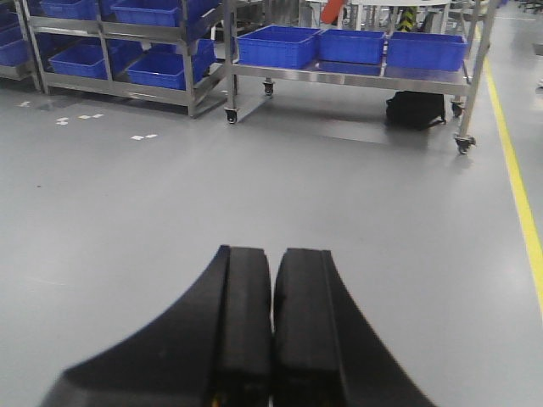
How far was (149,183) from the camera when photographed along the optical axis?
6.614ft

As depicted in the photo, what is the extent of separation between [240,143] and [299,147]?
1.113ft

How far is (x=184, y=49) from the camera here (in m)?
2.624

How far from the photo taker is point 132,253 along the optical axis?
5.064 ft

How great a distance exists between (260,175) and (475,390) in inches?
50.10

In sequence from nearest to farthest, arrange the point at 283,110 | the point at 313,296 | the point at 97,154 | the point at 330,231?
the point at 313,296, the point at 330,231, the point at 97,154, the point at 283,110

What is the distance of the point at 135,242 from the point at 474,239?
1.307 metres

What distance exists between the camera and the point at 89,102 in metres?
3.116

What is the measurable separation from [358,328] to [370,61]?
8.850 ft

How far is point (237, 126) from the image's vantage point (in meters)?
2.666

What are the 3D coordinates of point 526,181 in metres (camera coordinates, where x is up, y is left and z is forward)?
(0.013, -1.287, 2.066)

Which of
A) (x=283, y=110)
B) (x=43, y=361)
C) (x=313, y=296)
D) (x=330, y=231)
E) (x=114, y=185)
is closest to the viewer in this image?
(x=313, y=296)

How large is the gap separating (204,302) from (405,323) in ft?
4.311

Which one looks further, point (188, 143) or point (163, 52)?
point (163, 52)

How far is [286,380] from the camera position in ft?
0.252

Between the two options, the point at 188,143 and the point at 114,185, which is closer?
the point at 114,185

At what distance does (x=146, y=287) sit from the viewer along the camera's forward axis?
1.388m

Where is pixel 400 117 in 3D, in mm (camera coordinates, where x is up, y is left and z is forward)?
(422, -870, 2648)

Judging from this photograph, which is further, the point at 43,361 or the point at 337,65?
the point at 337,65

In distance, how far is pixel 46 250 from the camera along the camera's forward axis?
156.4 cm

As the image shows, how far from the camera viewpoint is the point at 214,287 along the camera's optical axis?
0.098 m

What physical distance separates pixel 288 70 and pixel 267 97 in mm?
709

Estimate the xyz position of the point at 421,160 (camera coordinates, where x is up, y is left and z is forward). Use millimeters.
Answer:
(126, -839, 2228)
